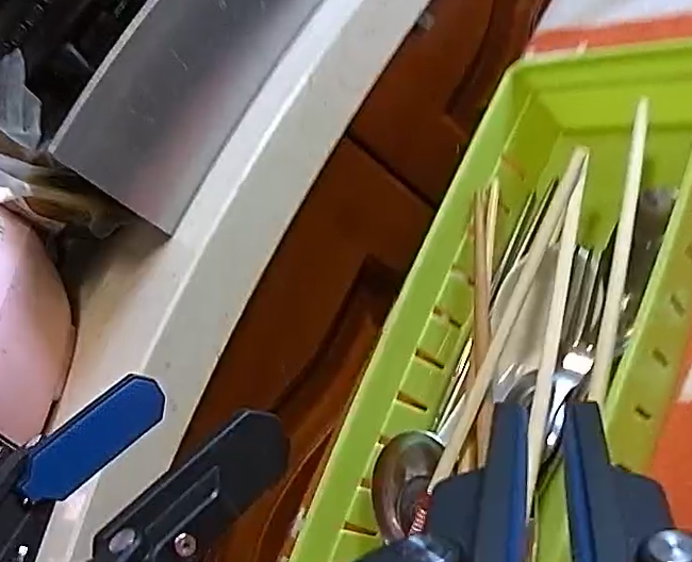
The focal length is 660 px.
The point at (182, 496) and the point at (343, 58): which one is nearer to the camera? the point at (182, 496)
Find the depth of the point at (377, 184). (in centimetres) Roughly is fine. ~41 cm
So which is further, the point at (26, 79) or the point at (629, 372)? the point at (26, 79)
